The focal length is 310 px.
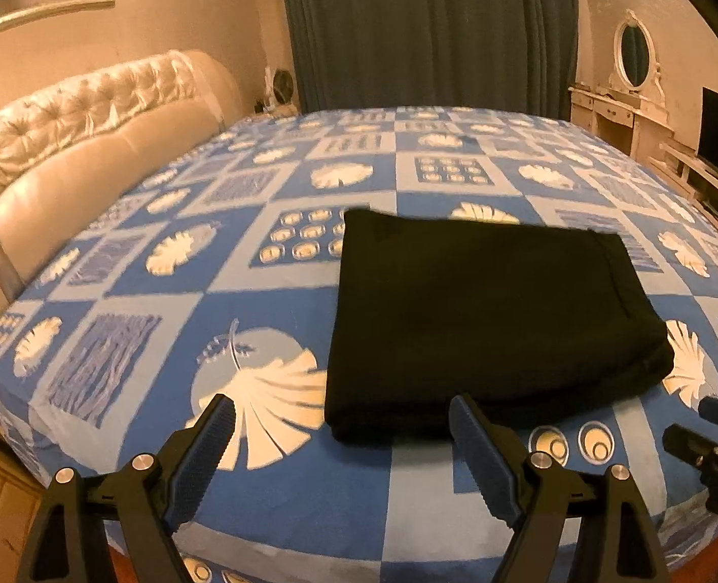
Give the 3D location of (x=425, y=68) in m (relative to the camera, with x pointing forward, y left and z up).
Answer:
(2.201, -0.614, 2.000)

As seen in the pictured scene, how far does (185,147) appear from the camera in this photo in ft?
3.481

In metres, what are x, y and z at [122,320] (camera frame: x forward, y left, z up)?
(0.315, 0.304, -0.032)

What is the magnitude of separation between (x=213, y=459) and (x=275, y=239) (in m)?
0.361

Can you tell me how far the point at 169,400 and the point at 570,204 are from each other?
2.080 ft

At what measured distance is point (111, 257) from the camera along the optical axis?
0.466 m

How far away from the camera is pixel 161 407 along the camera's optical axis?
21.6cm

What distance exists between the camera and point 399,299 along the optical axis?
0.224 metres

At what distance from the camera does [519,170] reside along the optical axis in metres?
0.571

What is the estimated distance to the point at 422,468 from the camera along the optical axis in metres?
0.170

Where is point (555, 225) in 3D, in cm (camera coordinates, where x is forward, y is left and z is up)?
(38.9, -29.4, 10.4)

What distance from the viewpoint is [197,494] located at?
0.215 ft

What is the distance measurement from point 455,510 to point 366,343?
0.122 m

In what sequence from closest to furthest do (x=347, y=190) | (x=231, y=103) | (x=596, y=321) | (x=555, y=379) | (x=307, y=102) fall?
(x=555, y=379), (x=596, y=321), (x=347, y=190), (x=231, y=103), (x=307, y=102)

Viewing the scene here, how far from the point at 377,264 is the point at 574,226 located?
1.151ft

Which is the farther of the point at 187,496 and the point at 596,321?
the point at 596,321

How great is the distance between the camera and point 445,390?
166mm

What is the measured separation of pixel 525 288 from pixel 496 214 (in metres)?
0.239

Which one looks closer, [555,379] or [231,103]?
[555,379]

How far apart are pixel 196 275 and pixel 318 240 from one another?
169 millimetres

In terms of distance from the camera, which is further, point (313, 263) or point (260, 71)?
point (260, 71)

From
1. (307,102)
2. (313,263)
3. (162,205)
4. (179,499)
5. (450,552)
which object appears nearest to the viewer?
(179,499)

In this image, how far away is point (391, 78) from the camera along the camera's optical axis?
2.299 meters
